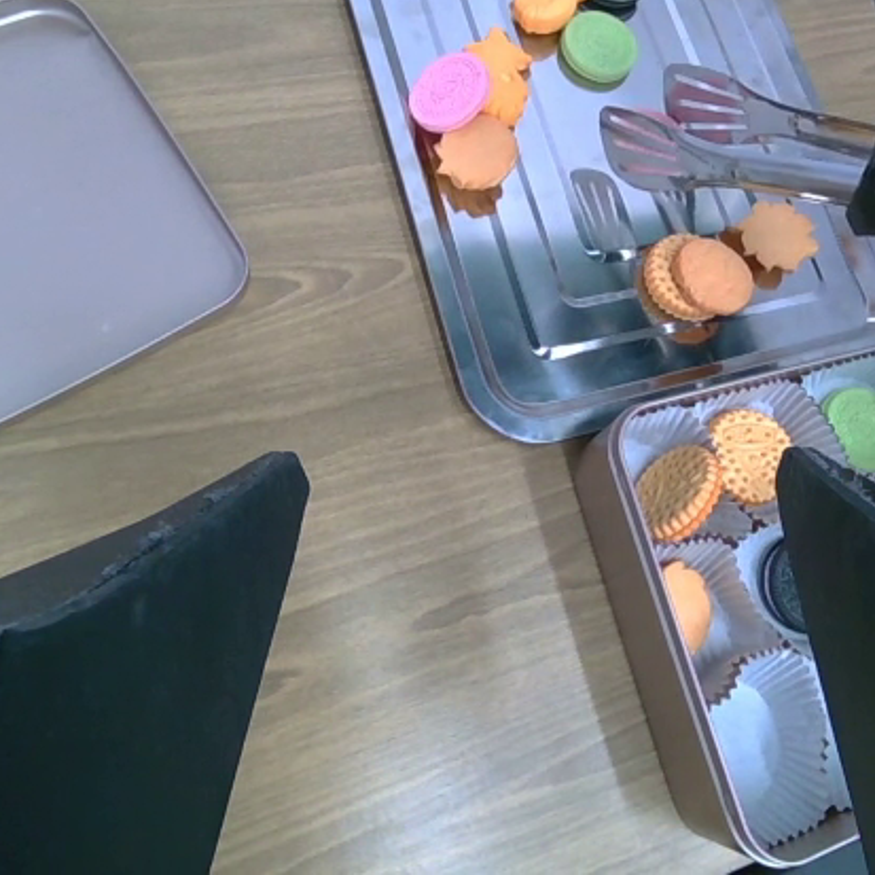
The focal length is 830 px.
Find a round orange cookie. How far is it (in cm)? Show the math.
Position in the image: (748, 439)
Opposite edges: (741, 409), (768, 500)
Size in the image = √((768 − 741)² + (500 − 409)²) = 95 px
Actual size ≈ 4.6 cm
Distance from the camera = focal length × actual size / size in the image = 830 × 4.6 / 95 = 40.2 cm
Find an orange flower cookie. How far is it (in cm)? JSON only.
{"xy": [505, 58], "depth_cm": 44.0}
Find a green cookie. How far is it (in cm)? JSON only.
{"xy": [867, 424], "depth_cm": 42.7}
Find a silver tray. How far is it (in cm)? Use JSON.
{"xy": [551, 340], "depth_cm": 41.1}
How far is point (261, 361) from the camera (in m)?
0.37
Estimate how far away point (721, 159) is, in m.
0.36
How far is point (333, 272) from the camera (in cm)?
39.3
